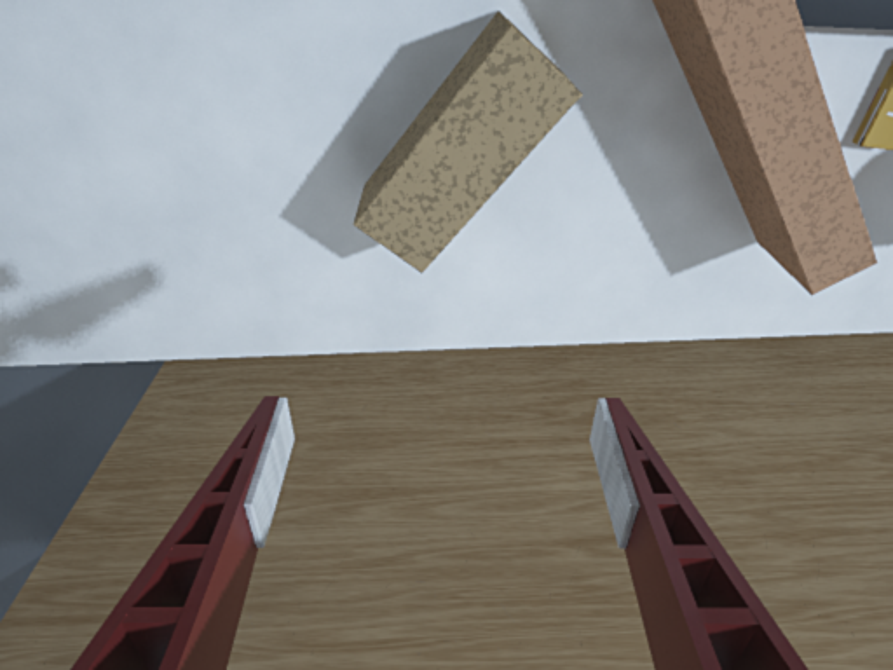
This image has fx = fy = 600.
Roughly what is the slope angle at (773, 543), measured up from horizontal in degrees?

90

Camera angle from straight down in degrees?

34

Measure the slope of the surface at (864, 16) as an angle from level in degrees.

0

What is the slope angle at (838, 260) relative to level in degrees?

0

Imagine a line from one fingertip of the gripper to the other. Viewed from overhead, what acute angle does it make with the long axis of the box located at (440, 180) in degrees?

51

